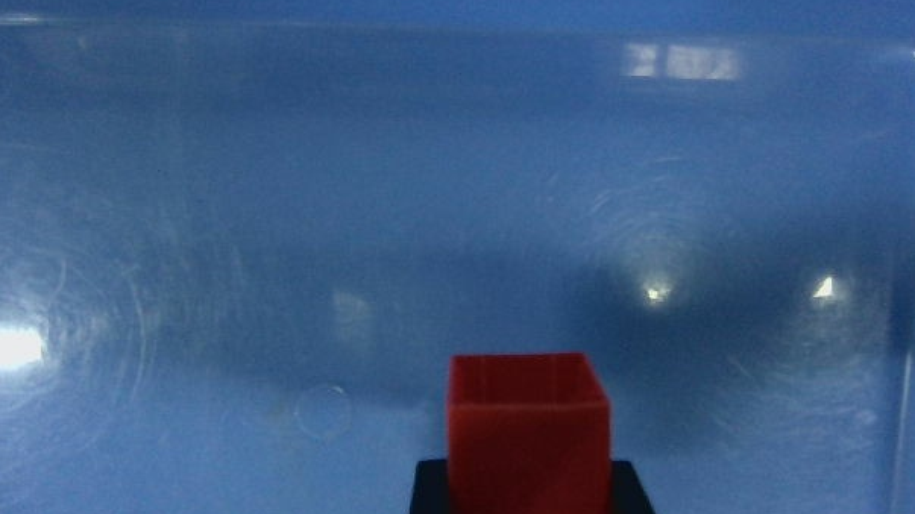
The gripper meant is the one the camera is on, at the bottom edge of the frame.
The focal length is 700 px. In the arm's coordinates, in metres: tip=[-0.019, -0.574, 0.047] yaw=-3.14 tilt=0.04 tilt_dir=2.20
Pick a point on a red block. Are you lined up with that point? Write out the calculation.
Red block: at (527, 463)
Where the gripper would land: (531, 496)
Offset right in the image: about -0.002 m
Offset up in the image: about 0.016 m
Image right, in the arm's axes = (cos(yaw), sin(yaw)) = (cos(-3.14), sin(-3.14)) = (-1.000, -0.002)
Image up, in the arm's axes = (-sin(yaw), cos(yaw)) = (0.002, -1.000)
Move = offset right * image right + offset up * image up = -0.002 * (-1.000, -0.002) + 0.016 * (0.002, -1.000) = (0.002, -0.016) m
Goal = tip + move = (-0.019, -0.574) + (0.002, -0.016) = (-0.017, -0.590) m
Length of the move = sqrt(0.002^2 + (-0.016)^2) = 0.016 m
Lined up (within 0.02 m)? 0.016 < 0.02, so yes
